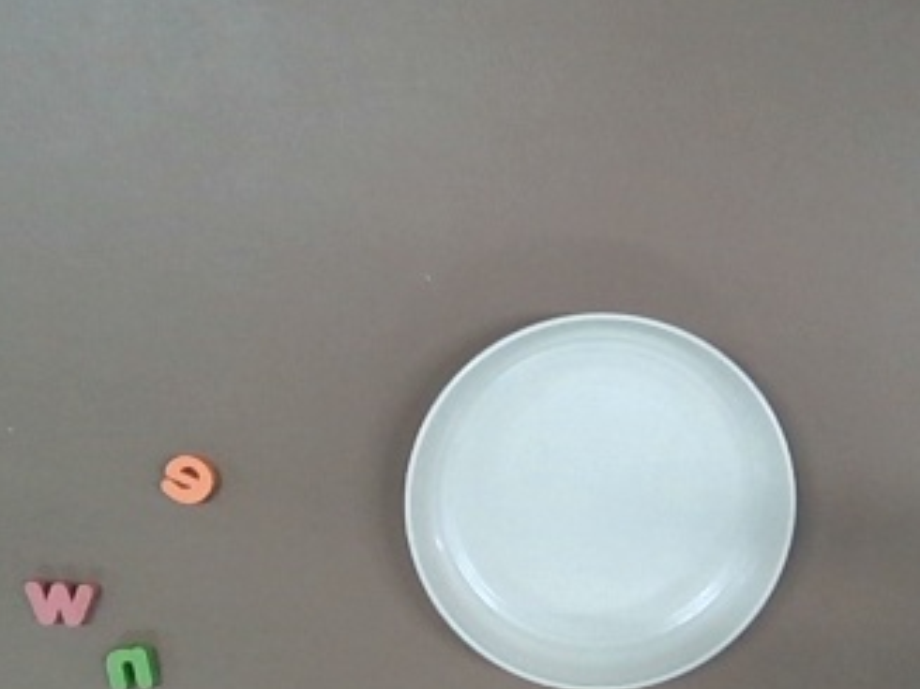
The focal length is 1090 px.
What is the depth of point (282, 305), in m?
0.556
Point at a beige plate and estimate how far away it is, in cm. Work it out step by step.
Pixel: (600, 499)
Endpoints: (463, 640), (738, 366)
Size in pixels = √((738 − 463)² + (640 − 366)²) = 388 px
Actual size ≈ 20.1 cm
Distance = focal length × actual size ÷ size in pixels = 1090 × 20.1 ÷ 388 = 56.5 cm
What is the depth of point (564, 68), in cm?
53.7
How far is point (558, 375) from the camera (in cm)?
55.8
